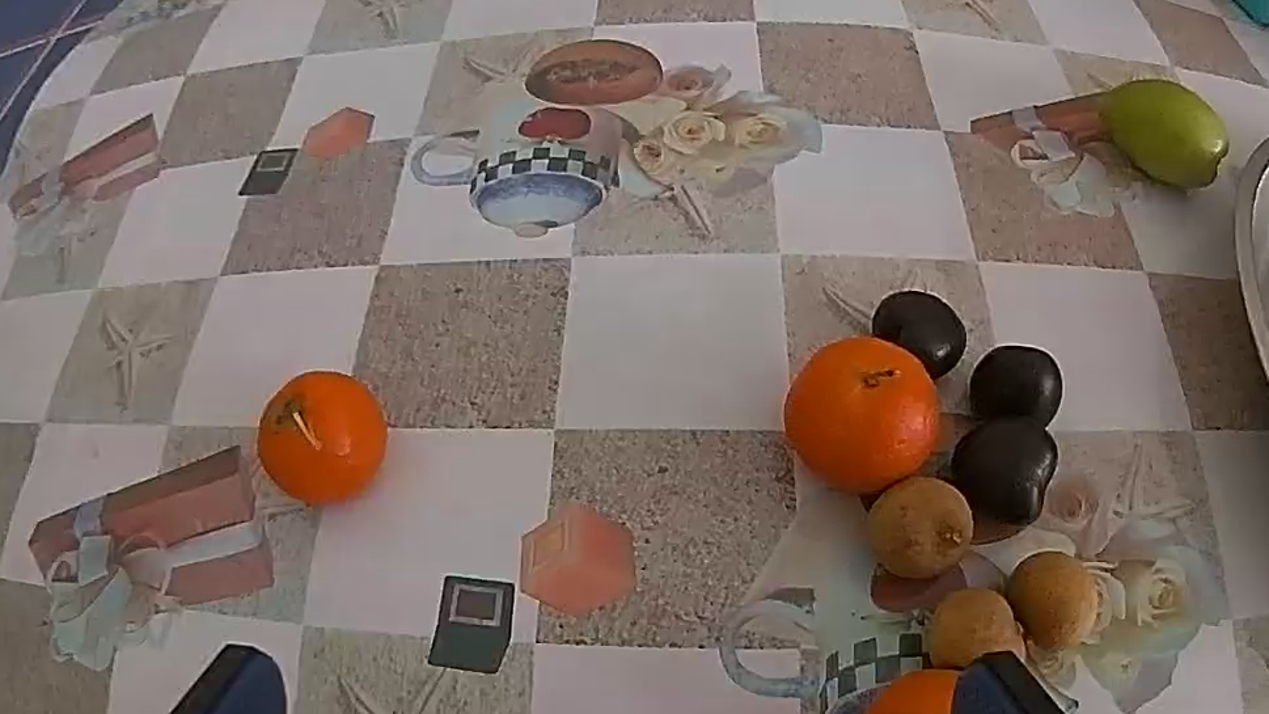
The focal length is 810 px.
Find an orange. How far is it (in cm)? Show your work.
Location: (862, 406)
Edge pixels: (802, 367), (925, 460)
Size in pixels = sqrt((925 - 802)^2 + (460 - 367)^2) = 154 px
Actual size ≈ 3.8 cm
Depth = focal length * actual size / size in pixels = 810 * 3.8 / 154 = 20.0 cm
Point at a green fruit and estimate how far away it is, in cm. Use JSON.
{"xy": [1160, 122], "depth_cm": 22.6}
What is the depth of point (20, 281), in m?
0.283
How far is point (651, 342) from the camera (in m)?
0.235
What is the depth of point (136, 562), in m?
0.217
